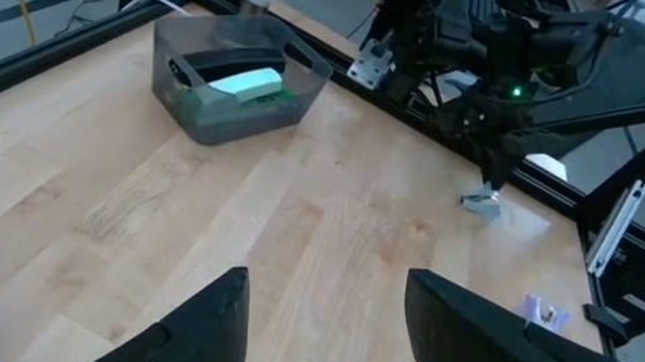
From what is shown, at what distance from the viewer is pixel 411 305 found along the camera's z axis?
103 millimetres

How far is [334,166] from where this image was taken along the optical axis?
56.7cm

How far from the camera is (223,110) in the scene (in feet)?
1.576

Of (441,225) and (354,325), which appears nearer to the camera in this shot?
(354,325)

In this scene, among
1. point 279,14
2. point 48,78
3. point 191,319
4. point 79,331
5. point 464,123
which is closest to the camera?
point 191,319

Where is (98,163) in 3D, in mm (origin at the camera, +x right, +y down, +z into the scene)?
(-218, -17, 411)

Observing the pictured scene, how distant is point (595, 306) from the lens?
1.919 ft

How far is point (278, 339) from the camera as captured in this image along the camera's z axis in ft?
1.201

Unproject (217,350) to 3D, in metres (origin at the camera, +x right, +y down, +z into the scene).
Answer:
(-0.018, 0.029, 0.072)

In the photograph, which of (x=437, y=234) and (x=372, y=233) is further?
(x=437, y=234)

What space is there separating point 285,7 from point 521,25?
1.469 ft

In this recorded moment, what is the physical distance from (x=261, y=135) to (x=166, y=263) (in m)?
0.229

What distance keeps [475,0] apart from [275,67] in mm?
260

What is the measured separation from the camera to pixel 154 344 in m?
0.064

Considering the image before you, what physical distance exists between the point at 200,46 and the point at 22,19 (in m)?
1.719

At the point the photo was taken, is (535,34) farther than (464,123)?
No

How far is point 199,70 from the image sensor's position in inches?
19.97

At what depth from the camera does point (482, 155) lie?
0.634 meters

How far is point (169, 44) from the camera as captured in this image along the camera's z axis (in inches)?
18.26

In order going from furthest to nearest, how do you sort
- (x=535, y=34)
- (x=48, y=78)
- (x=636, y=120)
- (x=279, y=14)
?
(x=279, y=14), (x=636, y=120), (x=535, y=34), (x=48, y=78)

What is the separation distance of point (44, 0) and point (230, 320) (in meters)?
2.398

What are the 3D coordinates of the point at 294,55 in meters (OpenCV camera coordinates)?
(-0.039, -0.168, 0.598)

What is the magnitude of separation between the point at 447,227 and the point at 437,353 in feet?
1.676
